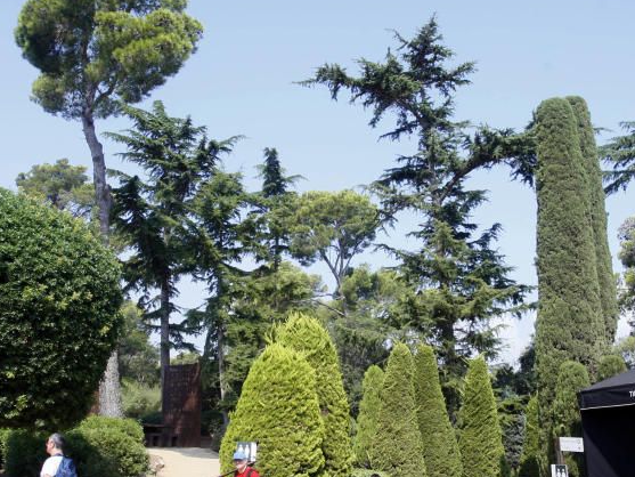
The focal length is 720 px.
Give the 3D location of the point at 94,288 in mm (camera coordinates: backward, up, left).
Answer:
(-10812, -741, 3330)

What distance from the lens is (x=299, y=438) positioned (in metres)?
11.2

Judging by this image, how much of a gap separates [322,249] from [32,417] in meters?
34.3

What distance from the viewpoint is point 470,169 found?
21702 mm

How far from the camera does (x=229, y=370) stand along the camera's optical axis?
21815 millimetres

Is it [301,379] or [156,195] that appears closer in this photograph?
[301,379]

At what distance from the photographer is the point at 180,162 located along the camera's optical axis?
24563 mm

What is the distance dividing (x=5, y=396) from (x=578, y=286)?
1153cm

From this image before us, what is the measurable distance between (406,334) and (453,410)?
2475 millimetres

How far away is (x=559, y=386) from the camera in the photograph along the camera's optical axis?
1185 cm

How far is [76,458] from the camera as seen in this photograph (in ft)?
44.3

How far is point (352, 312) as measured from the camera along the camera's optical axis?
3797 centimetres

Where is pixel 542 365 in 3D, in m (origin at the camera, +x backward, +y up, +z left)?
(-14.83, -2.64, -4.66)

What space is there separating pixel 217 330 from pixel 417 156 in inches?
334

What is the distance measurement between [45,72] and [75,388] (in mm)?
16649

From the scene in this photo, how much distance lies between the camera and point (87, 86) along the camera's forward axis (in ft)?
77.4

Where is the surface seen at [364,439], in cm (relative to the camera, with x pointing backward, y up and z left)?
(-1762, -494, -115)

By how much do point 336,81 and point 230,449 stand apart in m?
13.6

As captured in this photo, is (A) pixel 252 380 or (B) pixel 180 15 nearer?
(A) pixel 252 380

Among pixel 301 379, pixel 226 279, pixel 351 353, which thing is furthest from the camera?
pixel 351 353

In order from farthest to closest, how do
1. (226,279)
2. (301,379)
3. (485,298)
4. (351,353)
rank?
(351,353) → (226,279) → (485,298) → (301,379)

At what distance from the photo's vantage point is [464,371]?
20139 mm

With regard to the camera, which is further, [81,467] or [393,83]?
[393,83]
